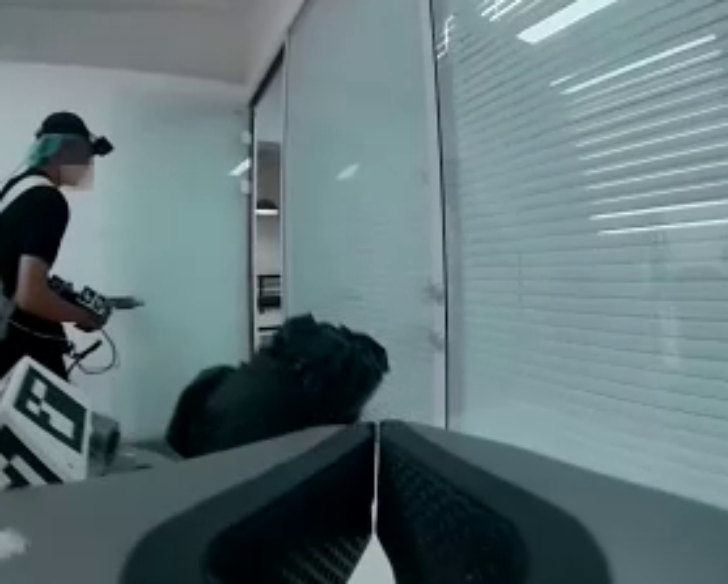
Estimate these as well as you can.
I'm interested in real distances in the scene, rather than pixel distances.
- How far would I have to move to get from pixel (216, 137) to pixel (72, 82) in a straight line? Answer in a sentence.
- As the crow flies, pixel (216, 137) to pixel (72, 82) is 1.06 m.
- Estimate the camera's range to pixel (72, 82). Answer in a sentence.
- Along the camera's viewing axis, pixel (72, 82) is 2.05 m out.
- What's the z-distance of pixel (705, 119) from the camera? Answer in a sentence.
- Pixel (705, 119) lies at roughly 0.33 m from the camera.
